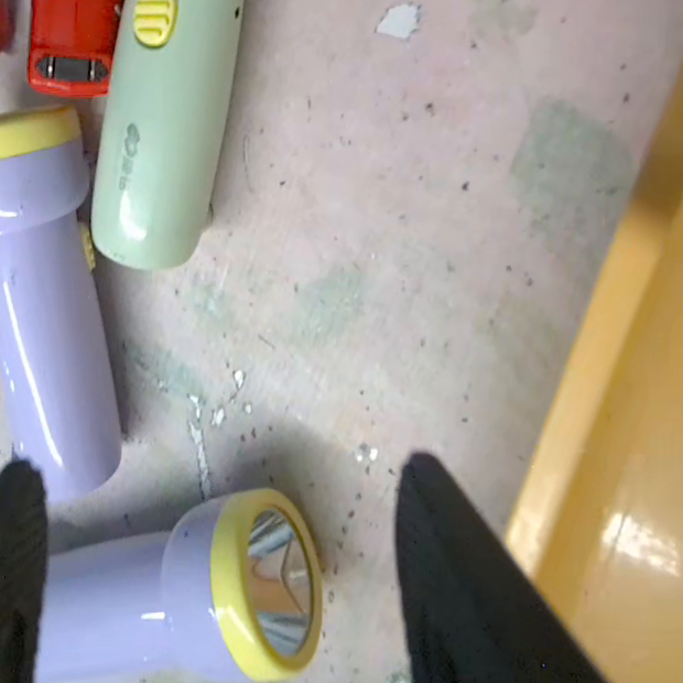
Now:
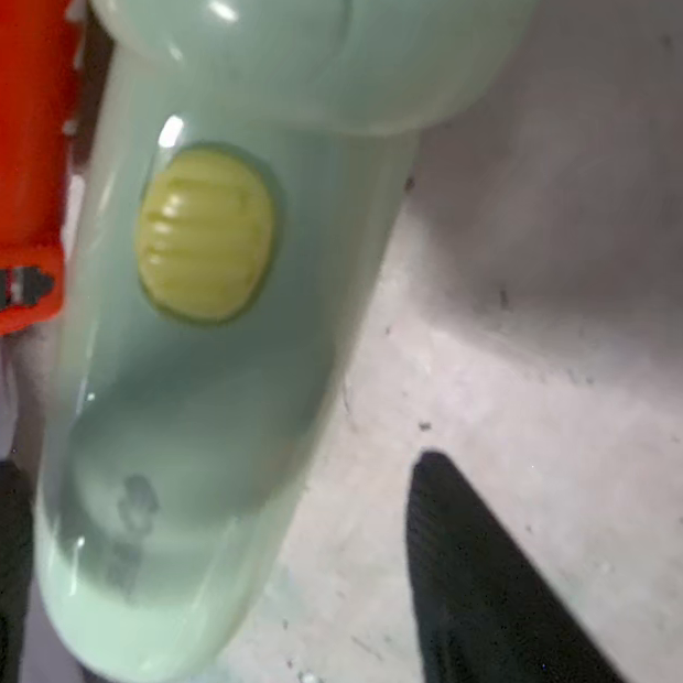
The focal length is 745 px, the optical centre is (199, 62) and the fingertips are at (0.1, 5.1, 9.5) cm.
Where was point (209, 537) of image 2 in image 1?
[161, 147]
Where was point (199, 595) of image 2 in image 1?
[154, 182]
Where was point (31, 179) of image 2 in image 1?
[101, 24]
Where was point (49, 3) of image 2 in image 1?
out of view
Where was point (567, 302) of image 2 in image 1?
[335, 101]
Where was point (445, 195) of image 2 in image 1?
[280, 54]
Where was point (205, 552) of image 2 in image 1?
[159, 156]
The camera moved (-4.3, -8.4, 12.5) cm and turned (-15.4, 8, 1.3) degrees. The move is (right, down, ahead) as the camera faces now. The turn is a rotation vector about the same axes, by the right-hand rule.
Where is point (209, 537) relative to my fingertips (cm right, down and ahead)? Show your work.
Match in image 1: (161, 147)
Lens distortion: small
With the camera's turn undone = (161, 147) rotated by (15.4, -8, -1.3) degrees = (54, -53)
Parallax in y = -53 - 537 = -590 px
Pixels from centre = -53 - 62 = -115 px
Depth = (focal length * move down - pixels from centre * move ahead) / parallax = (745 * (-8.4) - (-115) * 12.5) / (-590) = (-6258 - (-1437.5)) / (-590) = -4820.5 / (-590) = 8.2 cm
Right of the camera ~ 0.1 cm
Down from the camera ~ 4.8 cm
Offset = (right, down, depth) - fingertips = (0.1, 4.8, 8.2) - (0.1, 5.1, 9.5) = (0.0, -0.3, -1.3) cm
Between the fingers? yes
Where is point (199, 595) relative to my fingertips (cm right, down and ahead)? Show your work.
Match in image 1: (154, 182)
Lens distortion: small
With the camera's turn undone = (154, 182) rotated by (15.4, -8, -1.3) degrees = (49, -17)
Parallax in y = -17 - 595 = -612 px
Pixels from centre = -17 - 62 = -79 px
Depth = (focal length * move down - pixels from centre * move ahead) / parallax = (745 * (-8.4) - (-79) * 12.5) / (-612) = (-6258 - (-987.5)) / (-612) = -5270.5 / (-612) = 8.6 cm
Right of the camera ~ 0.0 cm
Down from the camera ~ 5.7 cm
Offset = (right, down, depth) - fingertips = (0.0, 5.7, 8.6) - (0.1, 5.1, 9.5) = (-0.1, 0.6, -0.9) cm
Between the fingers? yes
